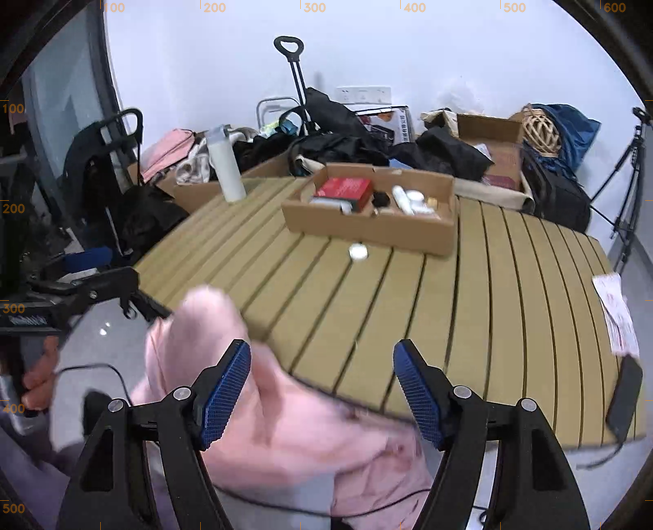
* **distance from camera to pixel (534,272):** 0.332 metres
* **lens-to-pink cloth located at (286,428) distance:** 0.212 metres
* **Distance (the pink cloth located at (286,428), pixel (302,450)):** 0.030 metres
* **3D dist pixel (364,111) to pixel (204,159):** 0.691 metres
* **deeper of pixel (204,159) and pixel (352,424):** pixel (204,159)
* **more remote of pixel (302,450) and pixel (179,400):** pixel (302,450)
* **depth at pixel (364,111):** 0.880 metres
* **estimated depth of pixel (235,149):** 0.837 metres
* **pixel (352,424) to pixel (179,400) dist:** 0.209 metres
